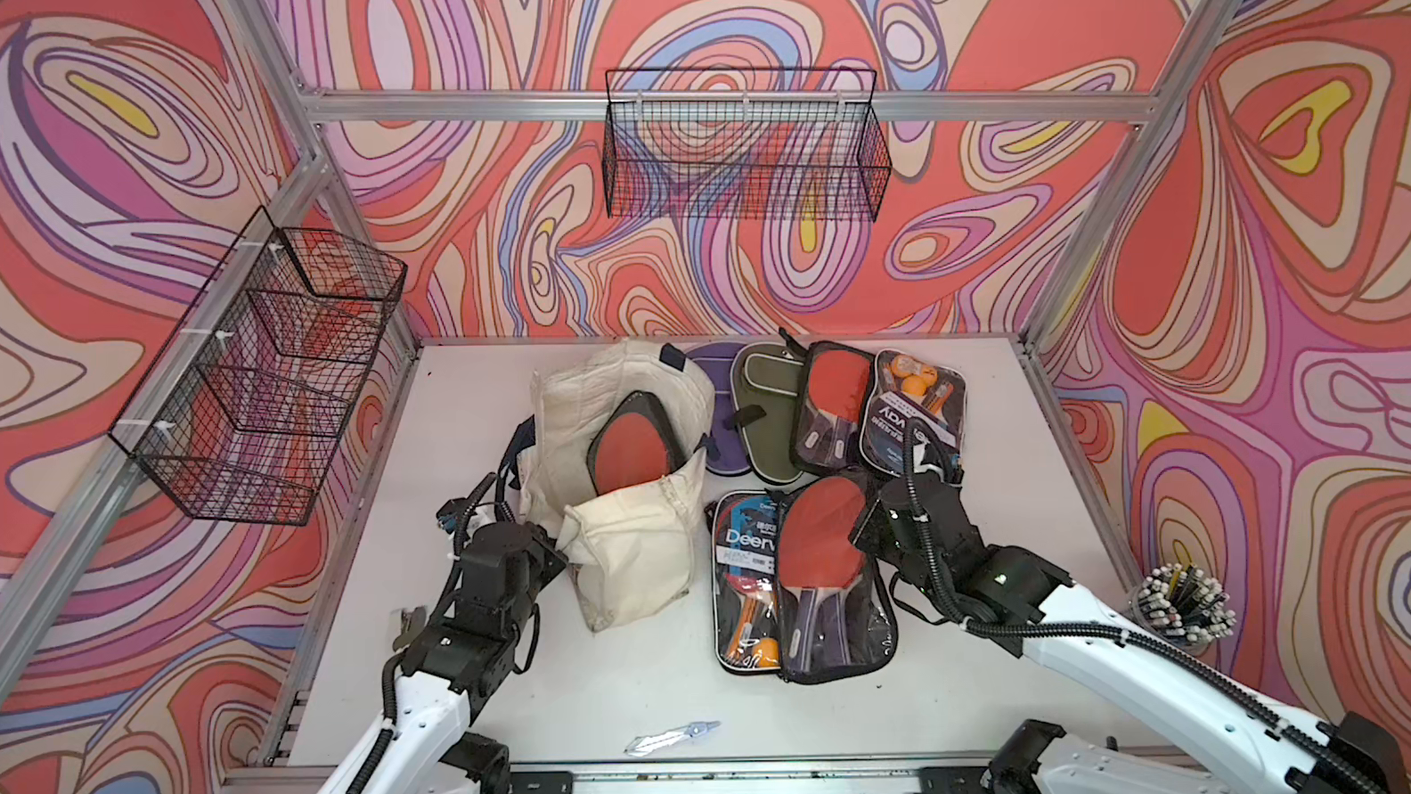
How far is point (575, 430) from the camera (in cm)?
103.3
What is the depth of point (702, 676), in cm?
84.8
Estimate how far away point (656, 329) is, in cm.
125.4
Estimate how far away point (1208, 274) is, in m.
0.837
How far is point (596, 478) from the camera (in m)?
1.020
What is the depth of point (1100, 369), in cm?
107.0
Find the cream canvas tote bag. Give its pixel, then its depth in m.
(628, 550), 0.816 m
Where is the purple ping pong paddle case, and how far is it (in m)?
(732, 458), 1.043 m
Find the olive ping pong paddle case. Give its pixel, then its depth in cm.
(769, 385), 110.3 cm
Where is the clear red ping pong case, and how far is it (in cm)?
(835, 398), 108.5 cm
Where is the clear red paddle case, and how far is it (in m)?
(637, 444), 0.993 m
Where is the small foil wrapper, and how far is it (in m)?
(656, 740), 0.795 m
